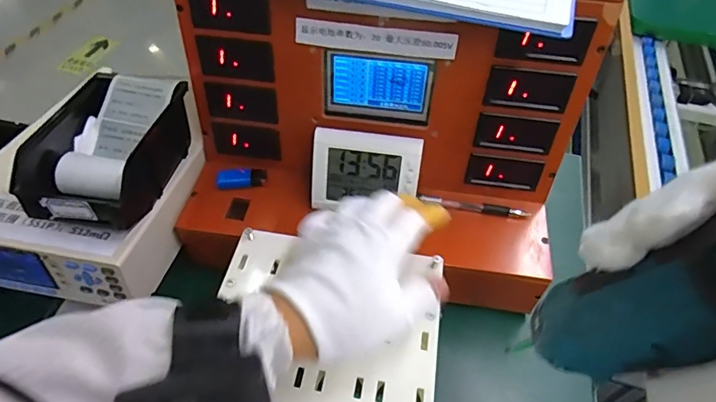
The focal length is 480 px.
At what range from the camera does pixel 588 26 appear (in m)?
0.415

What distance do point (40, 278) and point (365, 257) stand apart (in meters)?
0.368

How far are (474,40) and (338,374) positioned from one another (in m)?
0.310

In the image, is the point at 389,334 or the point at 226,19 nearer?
the point at 389,334

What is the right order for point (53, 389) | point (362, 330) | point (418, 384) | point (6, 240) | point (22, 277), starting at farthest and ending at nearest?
point (22, 277), point (6, 240), point (418, 384), point (362, 330), point (53, 389)

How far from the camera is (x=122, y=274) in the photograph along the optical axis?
0.448 meters

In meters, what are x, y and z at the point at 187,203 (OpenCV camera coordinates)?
(-0.196, 0.003, 0.545)

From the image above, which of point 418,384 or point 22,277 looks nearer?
point 418,384

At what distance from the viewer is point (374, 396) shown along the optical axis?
329mm

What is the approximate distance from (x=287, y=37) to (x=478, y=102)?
0.198 metres

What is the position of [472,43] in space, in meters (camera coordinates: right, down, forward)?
(0.105, -0.144, 0.436)

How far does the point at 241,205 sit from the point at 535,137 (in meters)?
0.334

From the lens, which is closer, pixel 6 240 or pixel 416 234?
pixel 416 234

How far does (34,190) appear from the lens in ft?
1.473

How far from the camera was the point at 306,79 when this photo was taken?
491mm

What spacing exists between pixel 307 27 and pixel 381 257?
0.840ft

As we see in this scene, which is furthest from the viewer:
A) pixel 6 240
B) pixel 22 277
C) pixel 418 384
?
pixel 22 277

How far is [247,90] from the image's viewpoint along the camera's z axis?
0.512 m

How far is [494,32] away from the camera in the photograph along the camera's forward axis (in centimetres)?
42.3

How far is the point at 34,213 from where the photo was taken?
44.0 cm

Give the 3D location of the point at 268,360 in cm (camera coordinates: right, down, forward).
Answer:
(-5.0, 8.9, 26.5)

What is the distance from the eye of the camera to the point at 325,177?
508 mm

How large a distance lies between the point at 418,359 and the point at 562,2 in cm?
29.1
